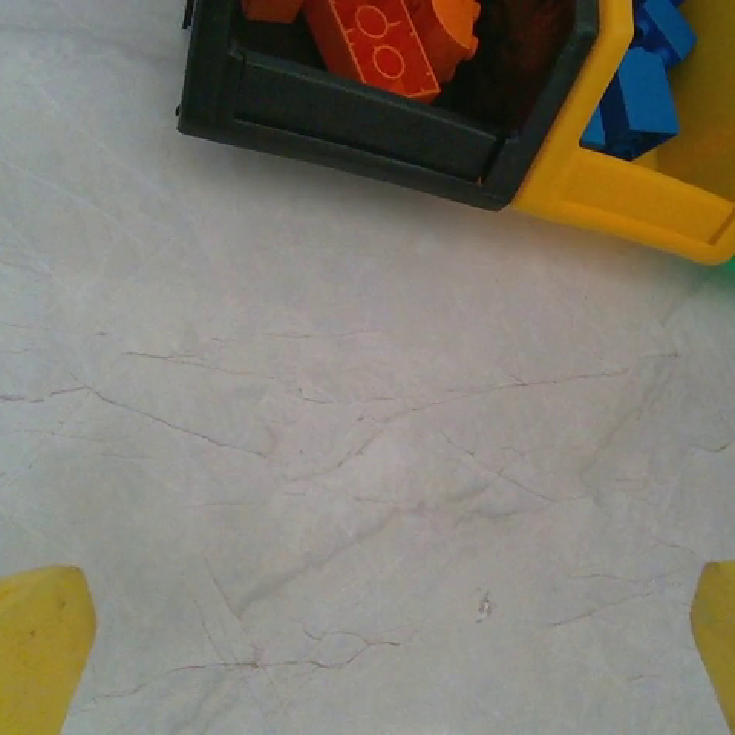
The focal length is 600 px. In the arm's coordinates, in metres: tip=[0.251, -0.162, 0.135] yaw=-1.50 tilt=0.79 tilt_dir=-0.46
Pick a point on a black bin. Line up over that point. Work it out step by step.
Black bin: pixel (349, 130)
Going straight down, the gripper lands at: (225, 543)
Error right in the image ≈ 0.025 m
Error up in the image ≈ 0.133 m
Image right, in the arm's axes = (cos(yaw), sin(yaw)) = (cos(-1.50), sin(-1.50)) = (0.071, -0.997)
Image up, in the arm's axes = (-sin(yaw), cos(yaw)) = (0.997, 0.071)
Move = error right × image right + error up × image up = 0.025 × (0.071, -0.997) + 0.133 × (0.997, 0.071) = (0.134, -0.015) m
Goal = tip + move = (0.251, -0.162) + (0.134, -0.015) = (0.385, -0.177) m
Distance to move = √(0.134² + (-0.015)²) = 0.135 m
Lined up before the move (within 0.02 m)? 0.135 ≥ 0.02, so no
